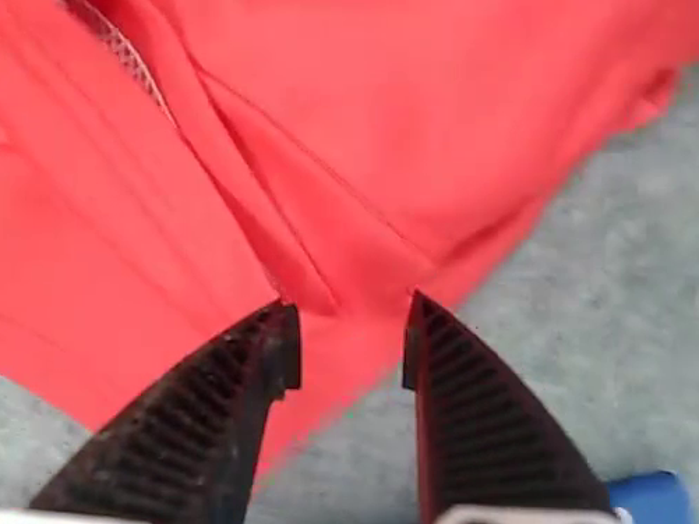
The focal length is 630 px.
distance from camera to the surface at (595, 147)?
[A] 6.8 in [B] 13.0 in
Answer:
[A]
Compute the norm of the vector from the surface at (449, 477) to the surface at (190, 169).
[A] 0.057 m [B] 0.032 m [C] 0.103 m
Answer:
[C]
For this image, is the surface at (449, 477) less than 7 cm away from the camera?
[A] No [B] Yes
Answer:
[A]
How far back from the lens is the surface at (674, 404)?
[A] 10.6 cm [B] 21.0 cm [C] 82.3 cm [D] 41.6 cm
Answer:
[B]
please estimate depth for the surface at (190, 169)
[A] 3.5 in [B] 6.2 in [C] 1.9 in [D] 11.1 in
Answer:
[B]
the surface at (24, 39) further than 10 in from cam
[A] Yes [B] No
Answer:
[B]
